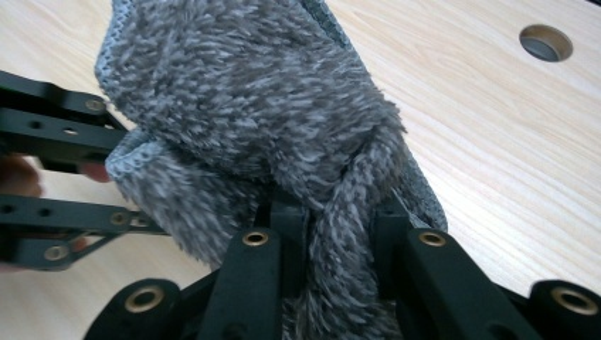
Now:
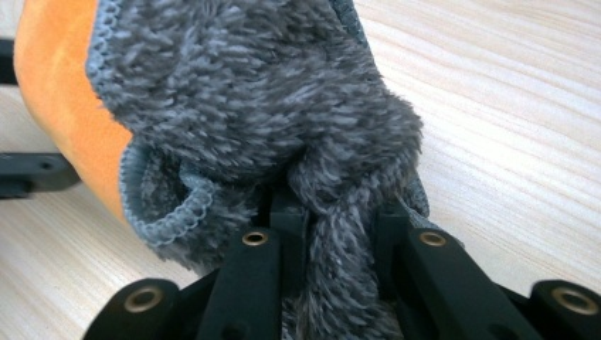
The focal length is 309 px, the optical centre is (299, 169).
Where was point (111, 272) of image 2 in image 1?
hidden
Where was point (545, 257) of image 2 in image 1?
hidden
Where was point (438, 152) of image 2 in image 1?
[466, 226]
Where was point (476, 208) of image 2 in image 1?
[493, 276]
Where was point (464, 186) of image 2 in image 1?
[484, 256]
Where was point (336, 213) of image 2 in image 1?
moved
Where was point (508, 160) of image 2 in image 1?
[517, 241]
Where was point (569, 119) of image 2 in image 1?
[563, 216]
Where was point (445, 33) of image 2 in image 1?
[476, 132]
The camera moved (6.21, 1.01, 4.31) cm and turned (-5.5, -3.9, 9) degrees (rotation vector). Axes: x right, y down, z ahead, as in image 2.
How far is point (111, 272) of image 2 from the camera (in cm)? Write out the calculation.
Match in image 1: hidden, so can't triangulate
Depth ~ 18.0 cm
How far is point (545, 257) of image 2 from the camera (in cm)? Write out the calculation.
Match in image 1: hidden, so can't triangulate
Depth ~ 15.6 cm
